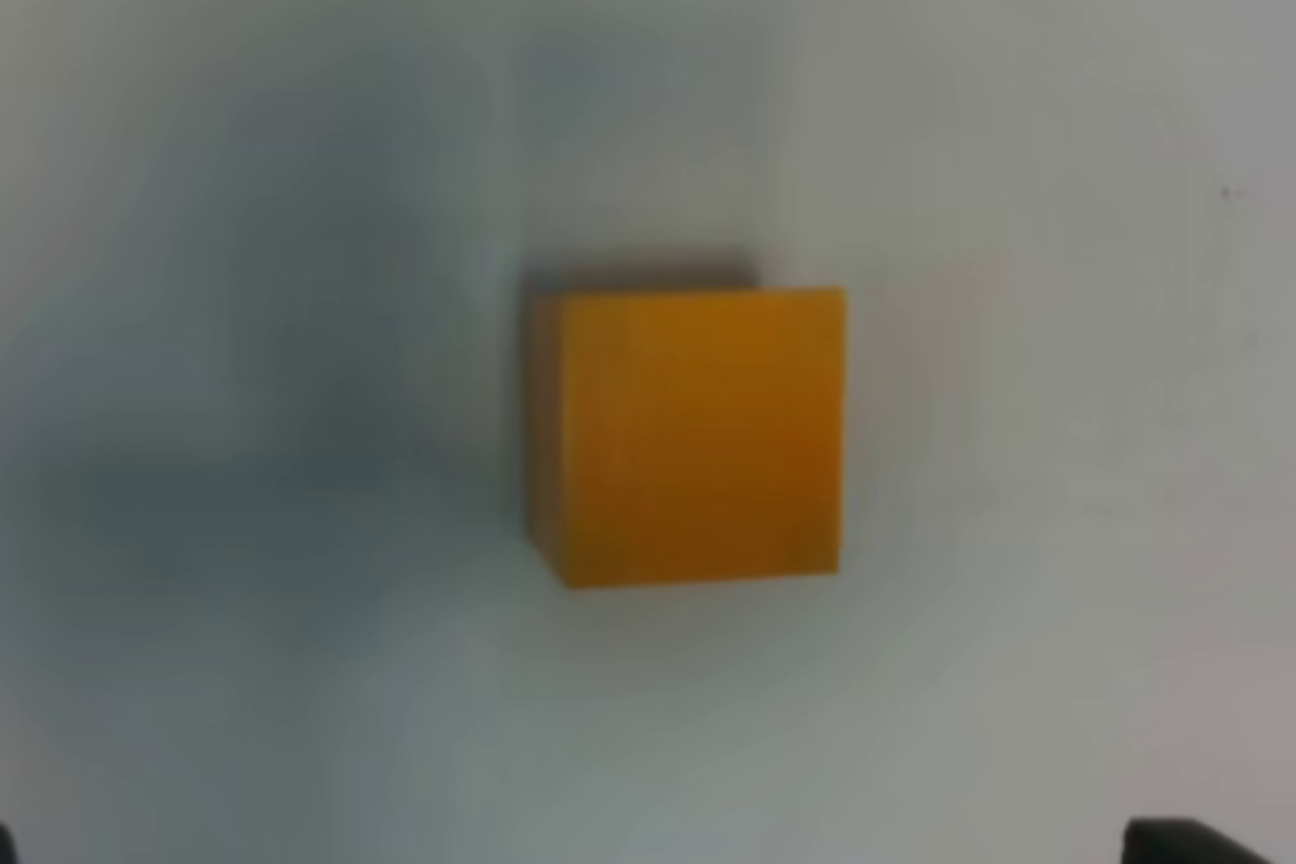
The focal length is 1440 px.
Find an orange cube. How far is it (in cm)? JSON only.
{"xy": [694, 436], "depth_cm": 23.1}
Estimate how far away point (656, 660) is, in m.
0.276
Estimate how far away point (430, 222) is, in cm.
26.5
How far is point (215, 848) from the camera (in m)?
0.268
